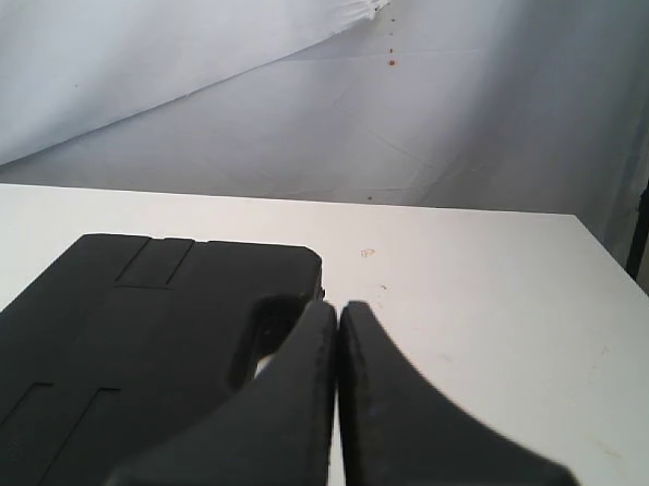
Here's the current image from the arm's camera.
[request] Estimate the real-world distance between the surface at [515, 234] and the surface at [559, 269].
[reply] Roughly 8.4 centimetres in a straight line.
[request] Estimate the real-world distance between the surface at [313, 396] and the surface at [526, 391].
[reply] Roughly 39.2 centimetres in a straight line.
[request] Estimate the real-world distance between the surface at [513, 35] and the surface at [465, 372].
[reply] Roughly 67.3 centimetres in a straight line.
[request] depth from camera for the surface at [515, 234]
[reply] Estimated at 66.8 centimetres.
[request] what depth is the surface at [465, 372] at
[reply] The camera is 44.0 centimetres from the surface at [465, 372].
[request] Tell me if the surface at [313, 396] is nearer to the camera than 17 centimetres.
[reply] Yep
